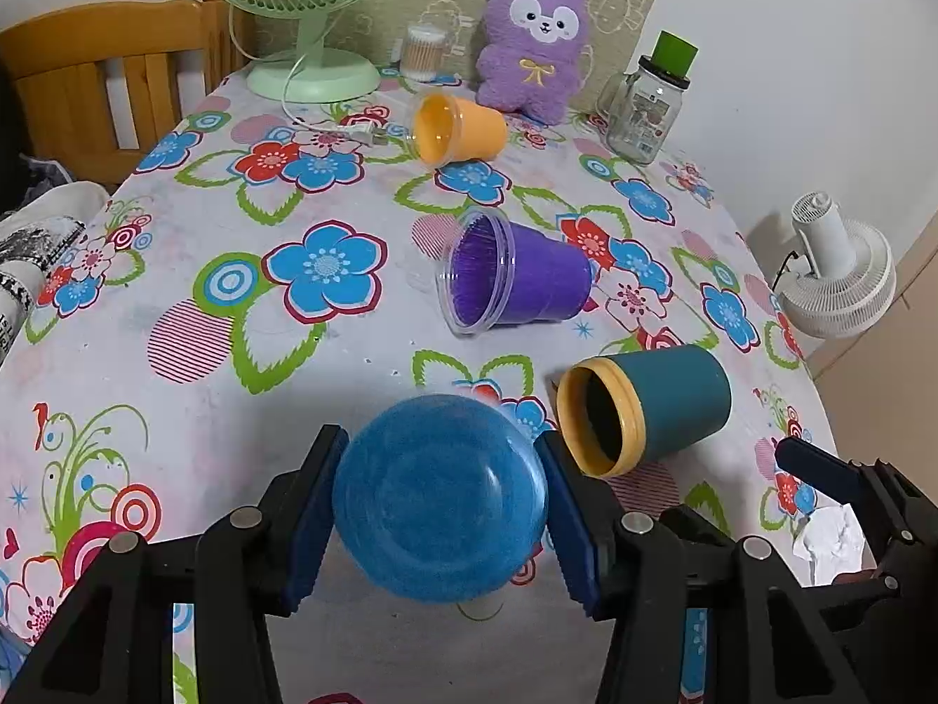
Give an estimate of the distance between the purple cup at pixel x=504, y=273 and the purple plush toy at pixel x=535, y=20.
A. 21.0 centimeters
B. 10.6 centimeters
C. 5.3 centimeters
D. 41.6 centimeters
D
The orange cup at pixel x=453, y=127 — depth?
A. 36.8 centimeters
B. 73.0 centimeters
A
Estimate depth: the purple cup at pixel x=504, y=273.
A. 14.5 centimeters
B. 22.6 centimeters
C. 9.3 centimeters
B
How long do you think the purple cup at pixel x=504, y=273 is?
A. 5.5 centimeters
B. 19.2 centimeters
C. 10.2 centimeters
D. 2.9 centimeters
C
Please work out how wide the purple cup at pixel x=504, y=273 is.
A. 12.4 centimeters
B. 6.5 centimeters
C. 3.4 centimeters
B
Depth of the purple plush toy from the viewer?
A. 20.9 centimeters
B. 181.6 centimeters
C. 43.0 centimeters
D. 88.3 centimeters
C
